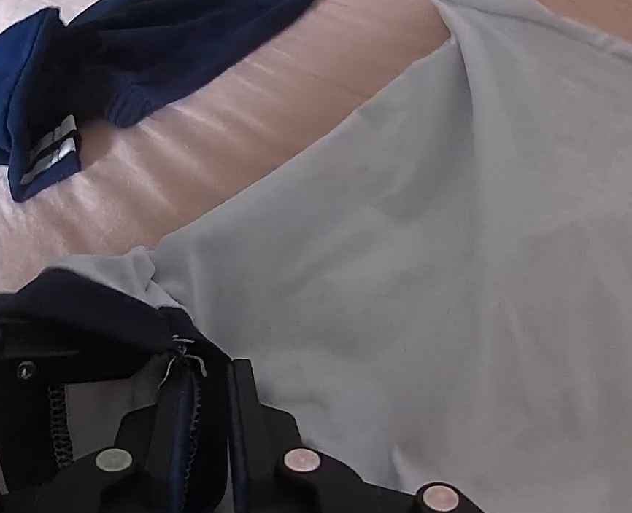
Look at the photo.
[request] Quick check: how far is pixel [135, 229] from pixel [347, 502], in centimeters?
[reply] About 15.5 cm.
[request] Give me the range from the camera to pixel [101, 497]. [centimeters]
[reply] 5.8 cm.
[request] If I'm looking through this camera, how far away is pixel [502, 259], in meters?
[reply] Roughly 0.140 m.
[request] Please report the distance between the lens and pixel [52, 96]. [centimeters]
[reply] Somewhere near 20.9 cm.
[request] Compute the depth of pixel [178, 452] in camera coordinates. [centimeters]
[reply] Looks like 7.4 cm.
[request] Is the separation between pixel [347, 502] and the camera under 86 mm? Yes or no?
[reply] yes
